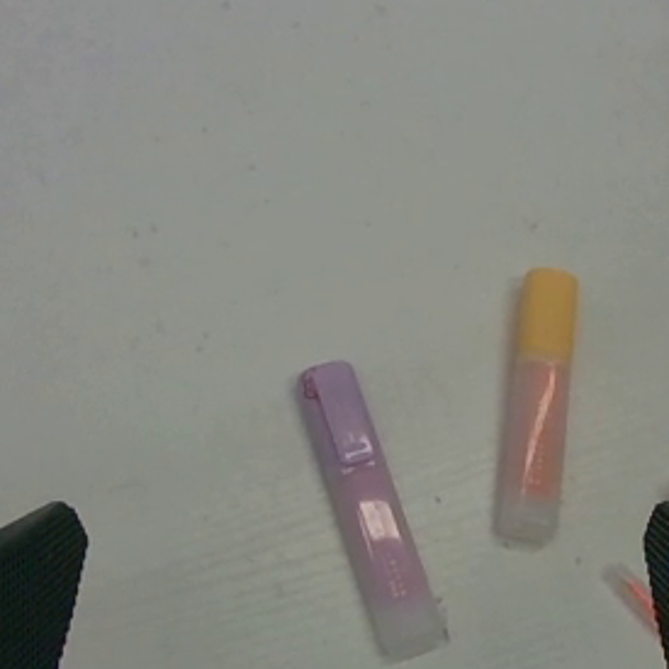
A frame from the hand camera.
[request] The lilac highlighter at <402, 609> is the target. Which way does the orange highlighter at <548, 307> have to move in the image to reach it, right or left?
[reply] left
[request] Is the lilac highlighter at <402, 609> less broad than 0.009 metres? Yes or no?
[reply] No.
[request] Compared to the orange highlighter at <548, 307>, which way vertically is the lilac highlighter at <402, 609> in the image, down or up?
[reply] down
